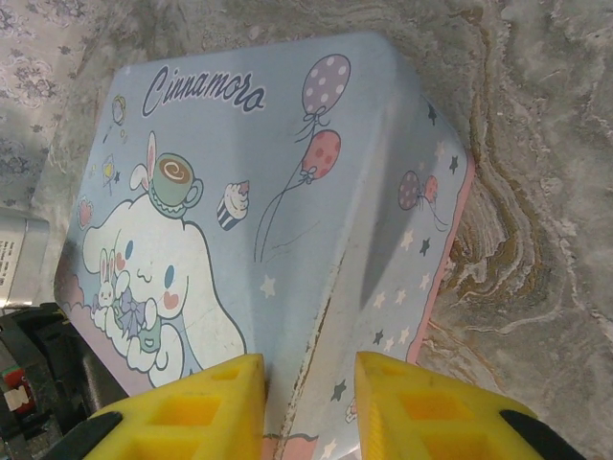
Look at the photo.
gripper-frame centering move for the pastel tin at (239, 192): Left: 2.1cm, up: 3.4cm.
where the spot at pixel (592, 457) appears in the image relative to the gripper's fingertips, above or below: Below.
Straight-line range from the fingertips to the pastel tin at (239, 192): 5.5cm.
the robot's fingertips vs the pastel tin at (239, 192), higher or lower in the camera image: Lower.
